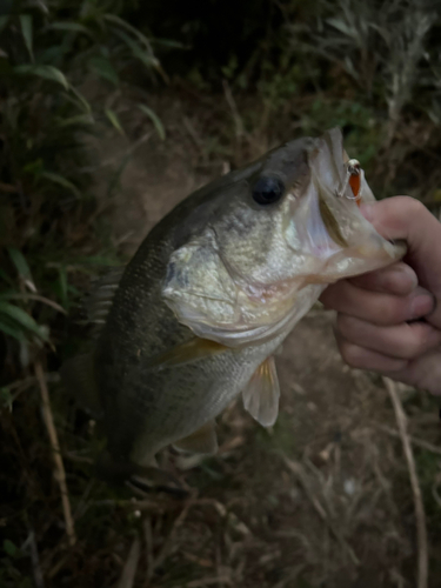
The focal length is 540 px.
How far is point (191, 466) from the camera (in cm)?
66.6
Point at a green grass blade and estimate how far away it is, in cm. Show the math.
Position in the image: (44, 73)
Edges: (14, 67), (68, 82)
Apparent size = sqrt((68 - 14)^2 + (82 - 67)^2) = 56 px
Real size: about 5.5 cm
Distance from the camera = focal length * real size / apparent size = 540 * 5.5 / 56 = 53.0 cm
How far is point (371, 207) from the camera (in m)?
0.347
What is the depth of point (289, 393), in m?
0.745
